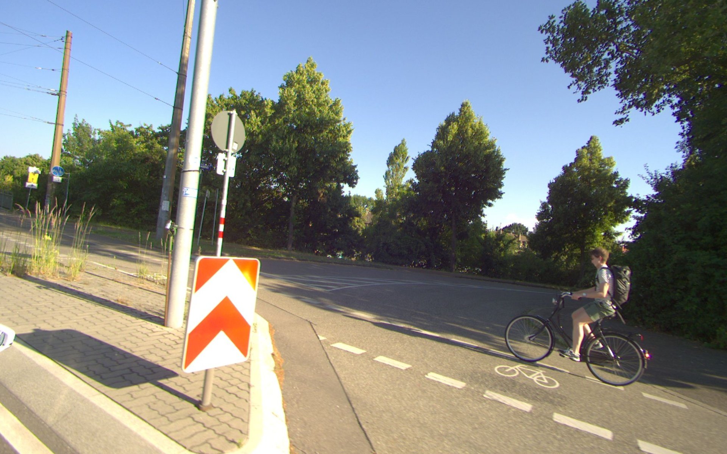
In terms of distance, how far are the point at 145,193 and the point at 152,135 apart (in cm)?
657

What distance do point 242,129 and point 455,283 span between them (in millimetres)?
15855

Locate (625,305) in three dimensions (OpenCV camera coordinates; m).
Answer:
(3.68, 0.93, 5.27)

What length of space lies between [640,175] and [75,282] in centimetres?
1412

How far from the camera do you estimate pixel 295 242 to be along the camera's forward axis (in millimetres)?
29829

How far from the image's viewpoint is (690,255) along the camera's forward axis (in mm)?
9731

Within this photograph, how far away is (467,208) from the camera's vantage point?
29.2 metres

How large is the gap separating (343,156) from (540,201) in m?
20.1

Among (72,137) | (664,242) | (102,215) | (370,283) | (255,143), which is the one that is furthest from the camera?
(72,137)

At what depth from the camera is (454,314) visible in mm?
9919

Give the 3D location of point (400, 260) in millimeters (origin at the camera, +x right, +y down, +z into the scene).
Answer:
(2520, 1578, 26431)

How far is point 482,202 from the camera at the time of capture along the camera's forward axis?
29.8 metres

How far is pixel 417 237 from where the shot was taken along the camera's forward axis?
30.2m

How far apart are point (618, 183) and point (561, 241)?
5.94 m

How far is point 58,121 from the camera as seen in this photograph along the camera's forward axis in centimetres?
2403

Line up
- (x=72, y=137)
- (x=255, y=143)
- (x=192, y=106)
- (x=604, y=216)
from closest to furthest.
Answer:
(x=192, y=106) < (x=255, y=143) < (x=72, y=137) < (x=604, y=216)

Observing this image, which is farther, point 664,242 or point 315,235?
point 315,235

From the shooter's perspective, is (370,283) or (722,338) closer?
(722,338)

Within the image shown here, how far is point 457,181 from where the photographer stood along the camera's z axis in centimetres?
2772

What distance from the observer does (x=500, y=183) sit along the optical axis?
2847cm

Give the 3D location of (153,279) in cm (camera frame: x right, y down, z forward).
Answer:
(-483, 94, 852)

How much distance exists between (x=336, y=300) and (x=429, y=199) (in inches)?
704
